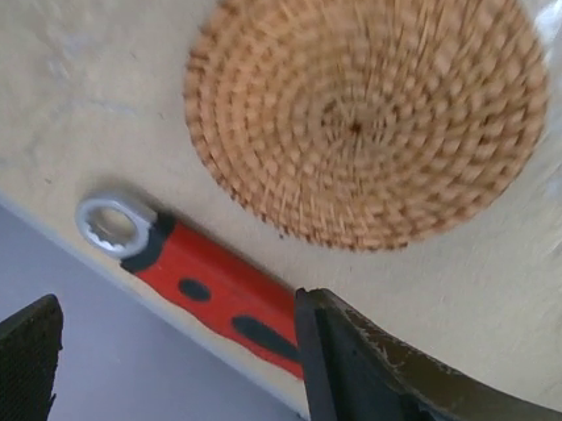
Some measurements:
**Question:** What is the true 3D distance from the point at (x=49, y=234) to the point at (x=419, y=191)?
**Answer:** 16 cm

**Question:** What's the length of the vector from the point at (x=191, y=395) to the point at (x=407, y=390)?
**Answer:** 24 cm

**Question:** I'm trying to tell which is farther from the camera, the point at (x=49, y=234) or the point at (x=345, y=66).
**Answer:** the point at (x=49, y=234)

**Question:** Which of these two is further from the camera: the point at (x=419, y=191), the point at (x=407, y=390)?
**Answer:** the point at (x=419, y=191)

